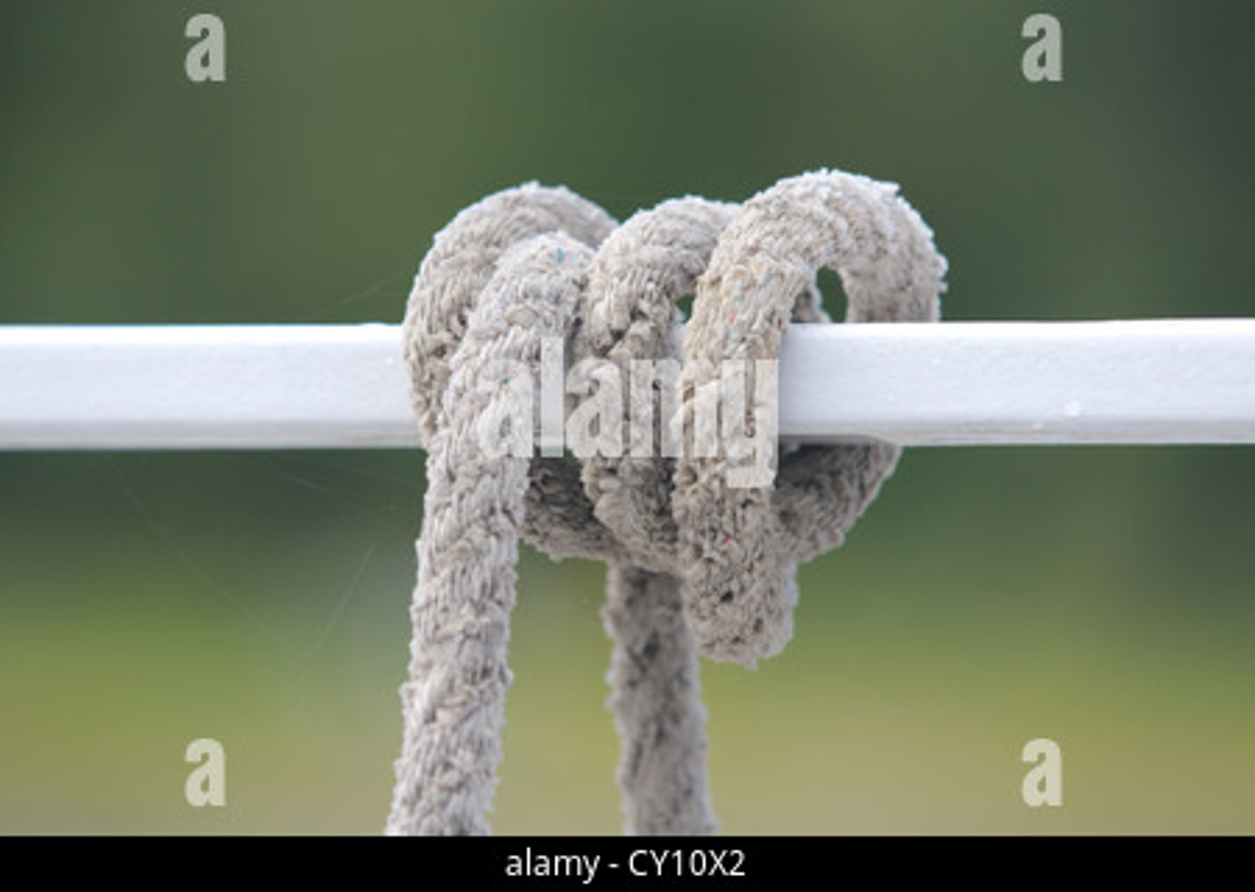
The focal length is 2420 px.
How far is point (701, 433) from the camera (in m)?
0.316
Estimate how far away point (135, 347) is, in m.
0.331
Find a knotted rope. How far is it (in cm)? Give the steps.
Pixel: (628, 489)
Edges: (461, 829), (785, 182)
Apparent size = sqrt((785 - 461)^2 + (829 - 182)^2) = 724 px
Physical size: about 9.8 cm
Distance = focal length * physical size / apparent size = 2420 * 9.8 / 724 = 32.8 cm
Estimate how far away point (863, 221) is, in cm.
33.8
